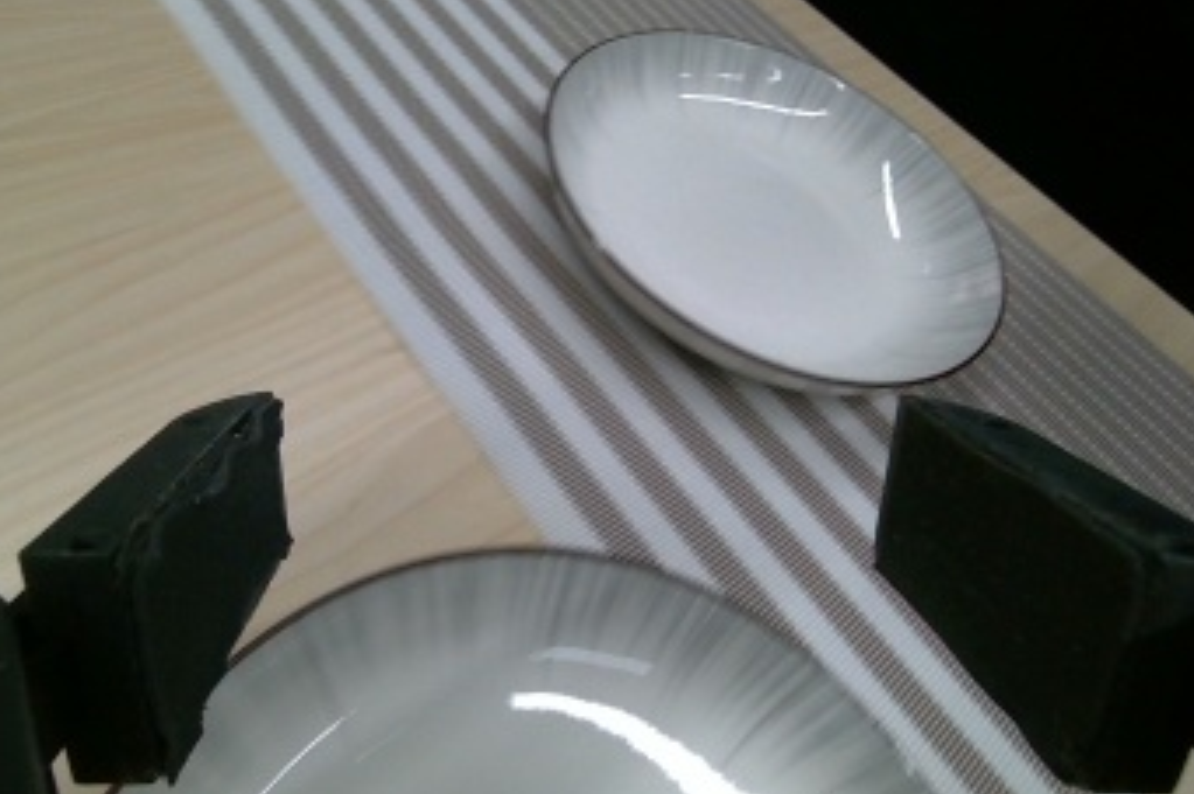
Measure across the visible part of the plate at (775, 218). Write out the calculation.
Real size ≈ 17.9 cm
Edge pixels: (548, 106), (993, 328)
Size in the image = √((993 - 548)² + (328 - 106)²) = 497 px
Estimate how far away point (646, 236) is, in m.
0.297
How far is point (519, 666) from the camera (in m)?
0.177
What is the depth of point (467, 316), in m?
0.254
